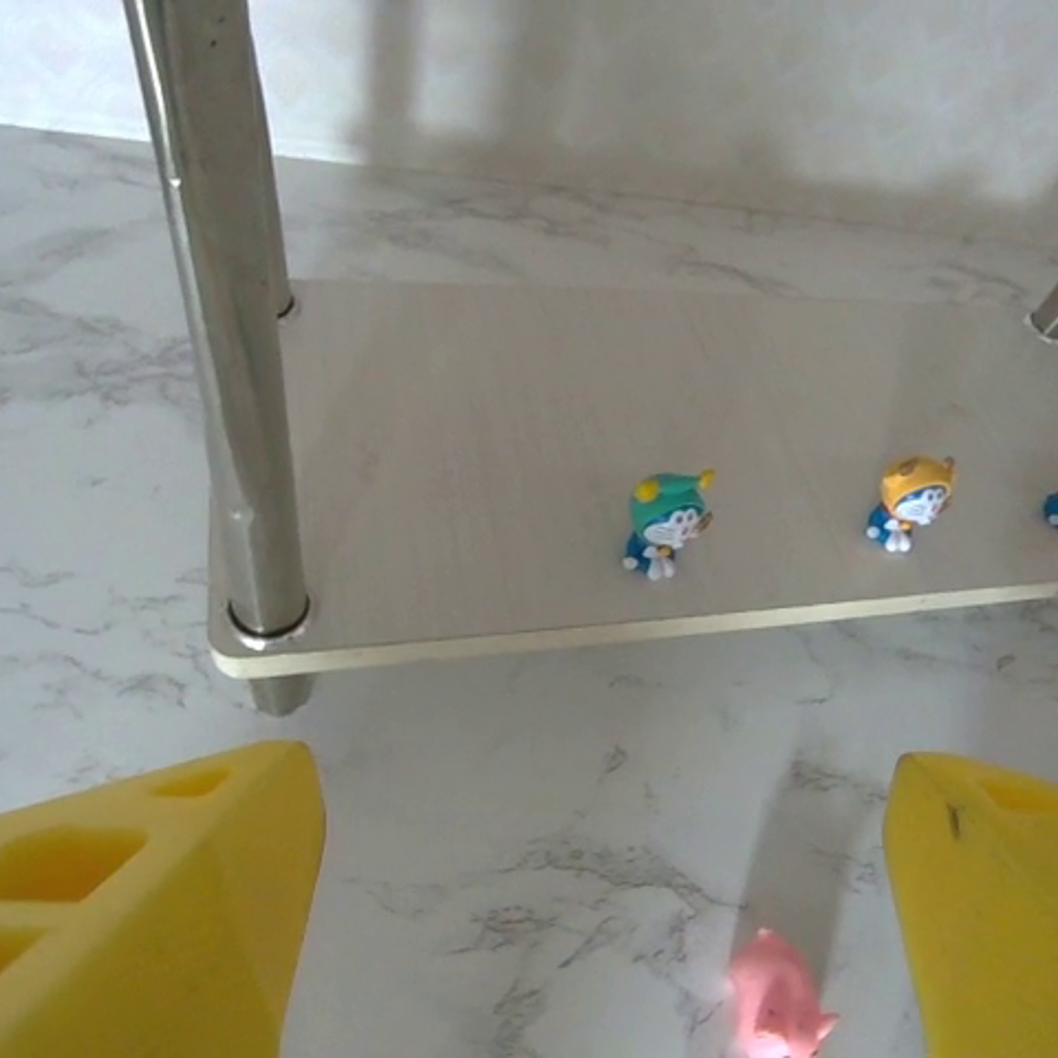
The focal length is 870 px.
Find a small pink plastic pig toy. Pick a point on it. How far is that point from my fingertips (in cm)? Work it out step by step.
Where the fingertips would meet: pixel (607, 794), depth ≈ 9.5 cm
Small pink plastic pig toy: pixel (781, 1023), depth ≈ 29.8 cm
Forward = object depth − fingertip depth = 29.8 − 9.5 = 20.3 cm
Right of the fingertips ≈ 6.3 cm
Down from the fingertips ≈ 14.4 cm
Straight-line distance = √(forward² + right² + down²) = √(20.3² + 6.3² + 14.4²) = 25.7 cm
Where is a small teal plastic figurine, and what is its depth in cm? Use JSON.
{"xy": [673, 516], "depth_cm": 32.3}
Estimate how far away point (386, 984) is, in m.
0.30
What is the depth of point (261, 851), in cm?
8.1
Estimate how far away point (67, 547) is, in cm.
36.9
